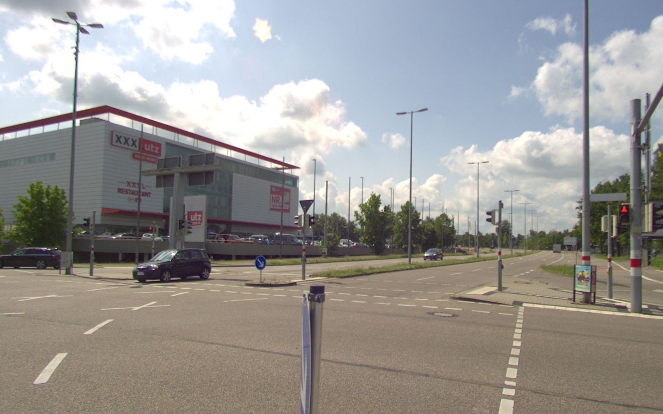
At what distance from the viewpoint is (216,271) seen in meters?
22.2

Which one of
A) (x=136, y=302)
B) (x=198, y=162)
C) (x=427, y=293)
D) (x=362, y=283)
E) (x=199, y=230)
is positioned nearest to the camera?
(x=136, y=302)

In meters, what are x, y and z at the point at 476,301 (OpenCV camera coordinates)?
(4.59, 2.89, 13.52)

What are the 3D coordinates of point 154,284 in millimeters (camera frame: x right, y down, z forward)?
(-7373, 3147, 17904)

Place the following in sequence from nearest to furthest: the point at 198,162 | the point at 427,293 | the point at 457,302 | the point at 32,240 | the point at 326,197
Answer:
the point at 457,302 < the point at 427,293 < the point at 198,162 < the point at 32,240 < the point at 326,197

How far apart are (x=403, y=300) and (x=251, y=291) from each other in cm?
540

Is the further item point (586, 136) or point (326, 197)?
point (326, 197)

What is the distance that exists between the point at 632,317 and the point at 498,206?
6744 millimetres

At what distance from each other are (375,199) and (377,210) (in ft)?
8.67

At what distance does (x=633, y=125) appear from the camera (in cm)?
1246

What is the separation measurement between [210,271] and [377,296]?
10.7 metres

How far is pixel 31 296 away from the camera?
504 inches

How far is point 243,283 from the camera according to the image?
18392 millimetres

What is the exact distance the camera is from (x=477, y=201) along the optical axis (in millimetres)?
54832

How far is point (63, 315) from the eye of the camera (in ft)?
29.7

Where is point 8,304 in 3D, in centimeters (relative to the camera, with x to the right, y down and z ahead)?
(-788, 233, 1045)

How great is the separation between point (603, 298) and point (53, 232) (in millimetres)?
45838

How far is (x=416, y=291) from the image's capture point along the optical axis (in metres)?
16.4

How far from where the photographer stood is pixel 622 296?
1740cm

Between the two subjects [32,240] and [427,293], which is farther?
[32,240]

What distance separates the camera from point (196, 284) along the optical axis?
1830 cm

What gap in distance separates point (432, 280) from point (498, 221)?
543 centimetres
